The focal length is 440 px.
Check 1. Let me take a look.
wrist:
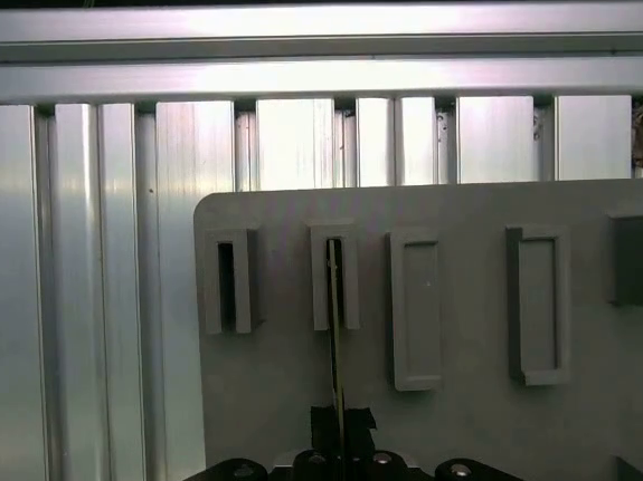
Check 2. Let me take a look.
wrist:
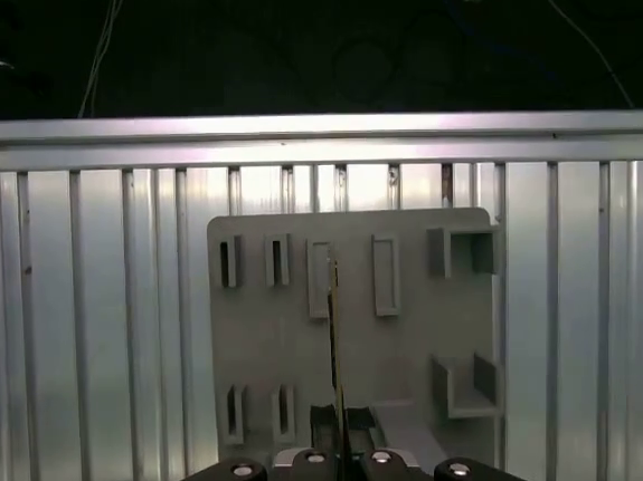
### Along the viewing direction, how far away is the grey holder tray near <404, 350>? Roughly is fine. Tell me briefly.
Estimated at 0.32 m.

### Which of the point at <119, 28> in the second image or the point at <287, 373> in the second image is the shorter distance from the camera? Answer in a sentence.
The point at <287, 373> in the second image is nearer the lens.

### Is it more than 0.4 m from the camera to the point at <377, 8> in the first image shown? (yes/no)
no

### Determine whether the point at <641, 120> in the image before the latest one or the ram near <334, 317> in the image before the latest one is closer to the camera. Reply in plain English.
Going with the ram near <334, 317> in the image before the latest one.

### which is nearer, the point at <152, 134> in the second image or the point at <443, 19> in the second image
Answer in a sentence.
It's the point at <152, 134> in the second image.

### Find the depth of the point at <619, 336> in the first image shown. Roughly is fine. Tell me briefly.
Looks like 0.17 m.

